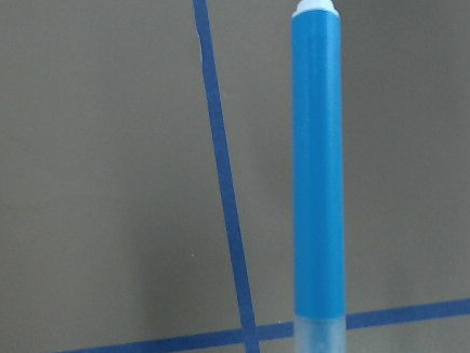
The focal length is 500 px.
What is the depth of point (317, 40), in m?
0.149
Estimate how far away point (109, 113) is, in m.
0.379
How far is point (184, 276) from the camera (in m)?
0.361
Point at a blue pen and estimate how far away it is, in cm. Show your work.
Location: (317, 158)
Endpoints: (295, 200), (342, 200)
Span in pixels = 342 - 295 = 47 px
Real span ~ 1.4 cm
Distance = focal length * real span / span in pixels = 500 * 1.4 / 47 = 14.9 cm
